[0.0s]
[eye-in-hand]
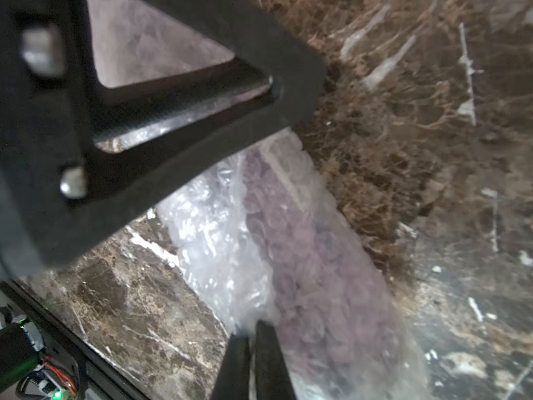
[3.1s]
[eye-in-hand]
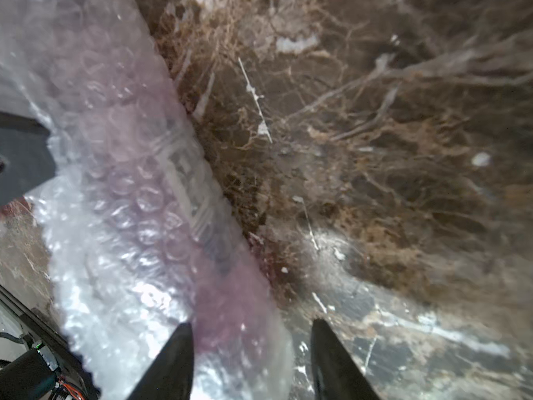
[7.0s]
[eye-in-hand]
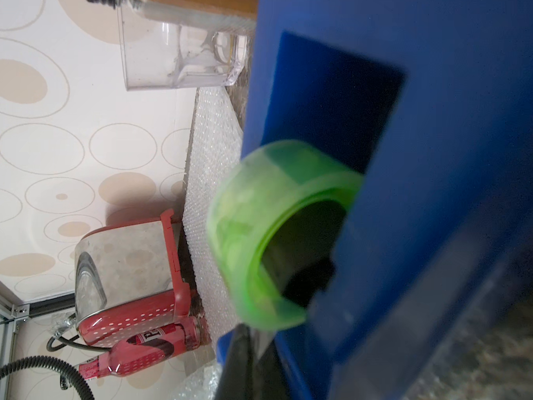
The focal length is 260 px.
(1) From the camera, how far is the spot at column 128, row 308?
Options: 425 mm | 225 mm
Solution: 425 mm
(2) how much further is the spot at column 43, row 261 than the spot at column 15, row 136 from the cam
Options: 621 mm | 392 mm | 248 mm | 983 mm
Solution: 248 mm
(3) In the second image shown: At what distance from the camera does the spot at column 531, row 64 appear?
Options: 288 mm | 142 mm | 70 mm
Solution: 70 mm
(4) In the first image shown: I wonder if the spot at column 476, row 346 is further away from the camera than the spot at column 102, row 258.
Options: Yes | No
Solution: No
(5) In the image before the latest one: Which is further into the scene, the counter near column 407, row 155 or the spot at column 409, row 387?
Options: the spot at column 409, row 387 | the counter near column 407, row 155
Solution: the spot at column 409, row 387
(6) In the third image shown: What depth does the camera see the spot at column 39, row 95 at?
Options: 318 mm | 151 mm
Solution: 318 mm
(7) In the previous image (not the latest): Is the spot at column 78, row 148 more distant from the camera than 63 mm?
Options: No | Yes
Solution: Yes
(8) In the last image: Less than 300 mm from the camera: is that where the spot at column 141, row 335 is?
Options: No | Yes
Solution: No
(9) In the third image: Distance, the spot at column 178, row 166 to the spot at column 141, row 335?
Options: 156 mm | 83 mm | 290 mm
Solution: 290 mm
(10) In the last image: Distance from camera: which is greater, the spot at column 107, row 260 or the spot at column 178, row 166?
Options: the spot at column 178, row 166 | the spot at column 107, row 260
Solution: the spot at column 178, row 166
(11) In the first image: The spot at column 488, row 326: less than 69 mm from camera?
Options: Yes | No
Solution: No
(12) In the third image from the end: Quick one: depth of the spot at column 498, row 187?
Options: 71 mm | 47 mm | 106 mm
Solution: 106 mm
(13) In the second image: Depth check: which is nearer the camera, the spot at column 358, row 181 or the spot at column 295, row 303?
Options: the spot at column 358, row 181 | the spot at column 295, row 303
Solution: the spot at column 358, row 181
